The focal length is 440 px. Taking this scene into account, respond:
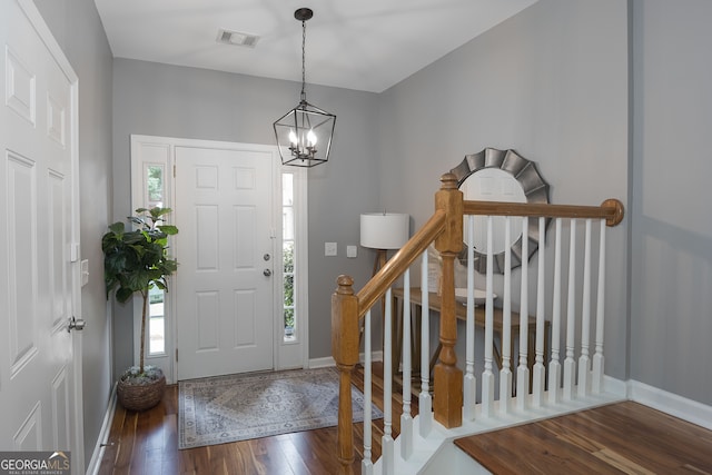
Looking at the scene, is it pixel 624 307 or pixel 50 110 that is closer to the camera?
pixel 50 110

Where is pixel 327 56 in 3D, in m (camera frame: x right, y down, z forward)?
(-0.23, -1.48, 3.55)

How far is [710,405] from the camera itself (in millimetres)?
1907

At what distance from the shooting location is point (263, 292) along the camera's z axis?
409 centimetres

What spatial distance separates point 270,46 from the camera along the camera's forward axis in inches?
132

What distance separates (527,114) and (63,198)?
2571 mm

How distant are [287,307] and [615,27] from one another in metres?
3.31

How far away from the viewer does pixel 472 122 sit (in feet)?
10.6

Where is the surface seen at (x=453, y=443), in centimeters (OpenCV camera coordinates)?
(39, 83, 177)

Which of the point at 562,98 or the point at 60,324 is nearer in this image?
the point at 60,324

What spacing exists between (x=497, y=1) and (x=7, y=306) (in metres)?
2.88

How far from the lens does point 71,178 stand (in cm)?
202

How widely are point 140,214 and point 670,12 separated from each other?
373 cm

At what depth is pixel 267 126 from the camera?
13.3ft

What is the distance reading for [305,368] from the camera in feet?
13.8

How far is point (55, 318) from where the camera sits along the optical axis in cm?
172

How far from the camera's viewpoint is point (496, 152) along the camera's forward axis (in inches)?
116

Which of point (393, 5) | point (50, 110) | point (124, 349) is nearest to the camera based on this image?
point (50, 110)

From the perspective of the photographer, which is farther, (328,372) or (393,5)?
(328,372)

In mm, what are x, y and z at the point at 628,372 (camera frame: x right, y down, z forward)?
(1363, 675, 2188)

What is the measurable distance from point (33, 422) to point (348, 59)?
10.5ft

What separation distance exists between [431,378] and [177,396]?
81.2 inches

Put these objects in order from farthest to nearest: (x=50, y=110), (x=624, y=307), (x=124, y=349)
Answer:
(x=124, y=349), (x=624, y=307), (x=50, y=110)
